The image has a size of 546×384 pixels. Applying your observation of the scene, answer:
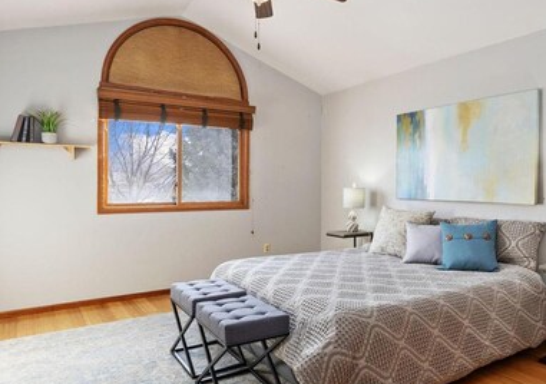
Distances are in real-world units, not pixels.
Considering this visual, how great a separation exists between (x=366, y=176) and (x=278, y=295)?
8.79 ft

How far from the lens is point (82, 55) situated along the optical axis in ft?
14.4

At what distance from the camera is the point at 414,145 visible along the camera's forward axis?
4285 millimetres

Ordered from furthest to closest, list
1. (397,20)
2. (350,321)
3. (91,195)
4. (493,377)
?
(91,195), (397,20), (493,377), (350,321)

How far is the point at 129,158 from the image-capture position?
4.70m

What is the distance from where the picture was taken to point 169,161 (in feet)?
16.0

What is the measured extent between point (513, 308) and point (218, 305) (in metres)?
1.85

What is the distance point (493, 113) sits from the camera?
3.53 metres

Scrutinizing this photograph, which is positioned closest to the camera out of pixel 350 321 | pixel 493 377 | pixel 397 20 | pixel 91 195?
pixel 350 321

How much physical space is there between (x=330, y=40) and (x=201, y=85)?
58.0 inches

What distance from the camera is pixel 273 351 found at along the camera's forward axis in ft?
8.07

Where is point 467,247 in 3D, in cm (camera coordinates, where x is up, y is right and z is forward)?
(-41, 144, 315)

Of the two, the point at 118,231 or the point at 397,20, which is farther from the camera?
the point at 118,231

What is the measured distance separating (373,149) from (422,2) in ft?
5.88

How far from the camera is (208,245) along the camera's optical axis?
5.00 meters

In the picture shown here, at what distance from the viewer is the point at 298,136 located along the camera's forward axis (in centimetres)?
553

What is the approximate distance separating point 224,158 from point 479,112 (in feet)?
9.08

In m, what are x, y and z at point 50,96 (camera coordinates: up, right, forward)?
(0.85, -1.97, 4.27)

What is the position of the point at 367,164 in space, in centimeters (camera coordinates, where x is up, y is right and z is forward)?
(31, 108, 496)

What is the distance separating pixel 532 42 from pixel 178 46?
11.1 feet

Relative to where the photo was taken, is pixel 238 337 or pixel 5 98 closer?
pixel 238 337

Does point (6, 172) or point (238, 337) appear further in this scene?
point (6, 172)

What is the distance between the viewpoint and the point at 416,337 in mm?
2287
